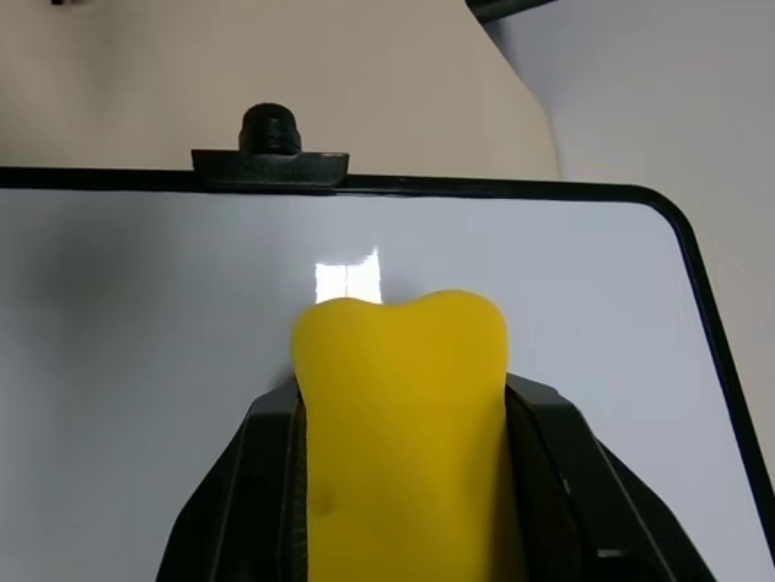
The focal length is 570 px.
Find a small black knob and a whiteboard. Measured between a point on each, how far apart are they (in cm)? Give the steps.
Small black knob: pixel (270, 129), depth ≈ 11.8 cm
Whiteboard: pixel (83, 341), depth ≈ 10.3 cm
Difference in the image plane ≈ 5.4 cm
Depth difference = 11.8 - 10.3 = 1.5 cm
Straight-line distance = sqrt(difference in the image plane^2 + depth difference^2) = sqrt(5.4^2 + 1.5^2) = 5.6 cm
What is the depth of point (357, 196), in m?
0.123
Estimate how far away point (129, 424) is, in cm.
10.0
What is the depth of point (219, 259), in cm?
11.3
